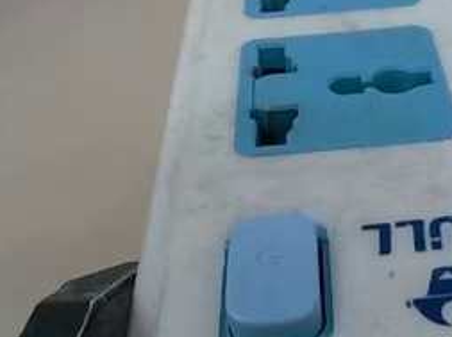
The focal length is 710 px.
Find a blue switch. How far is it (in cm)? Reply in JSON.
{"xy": [274, 280], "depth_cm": 7.6}
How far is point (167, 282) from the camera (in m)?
0.082
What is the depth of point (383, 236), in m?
0.084
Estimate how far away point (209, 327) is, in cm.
7.6
